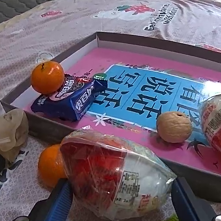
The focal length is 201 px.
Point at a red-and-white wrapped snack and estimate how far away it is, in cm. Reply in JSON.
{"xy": [118, 175], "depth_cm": 10.4}
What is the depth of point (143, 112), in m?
0.218
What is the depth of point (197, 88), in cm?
25.2
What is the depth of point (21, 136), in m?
0.167
